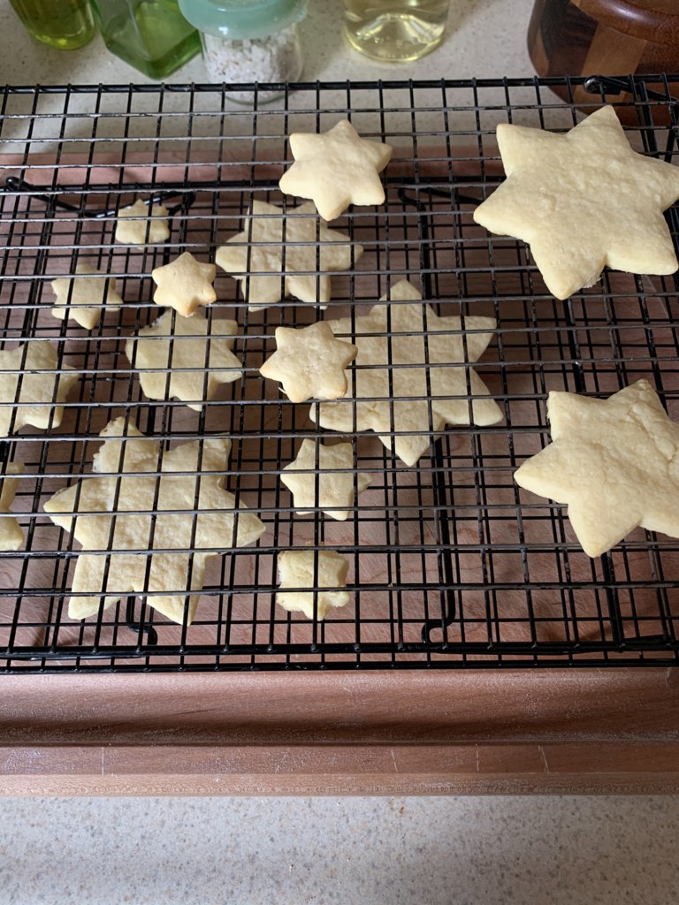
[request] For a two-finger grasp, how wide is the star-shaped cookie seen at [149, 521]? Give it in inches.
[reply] 3.2 in
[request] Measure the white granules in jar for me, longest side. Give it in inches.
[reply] 2.3 in
